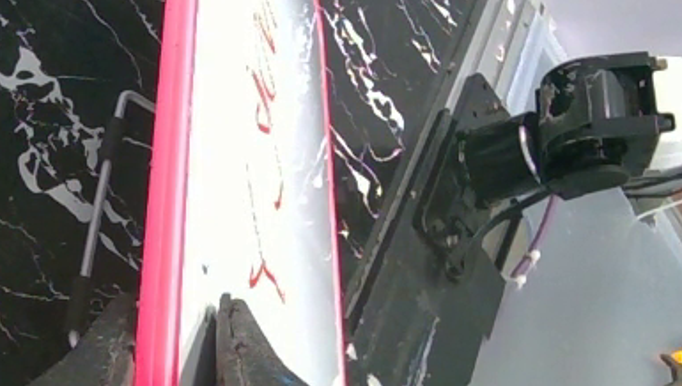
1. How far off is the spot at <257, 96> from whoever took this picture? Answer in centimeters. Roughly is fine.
20
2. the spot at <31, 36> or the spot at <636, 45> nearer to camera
spot at <31, 36>
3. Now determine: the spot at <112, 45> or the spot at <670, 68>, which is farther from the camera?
spot at <670, 68>
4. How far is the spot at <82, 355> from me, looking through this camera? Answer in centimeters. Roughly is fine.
10
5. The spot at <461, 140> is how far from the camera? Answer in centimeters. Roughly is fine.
64
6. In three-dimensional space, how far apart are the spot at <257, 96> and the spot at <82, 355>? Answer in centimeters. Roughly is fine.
11
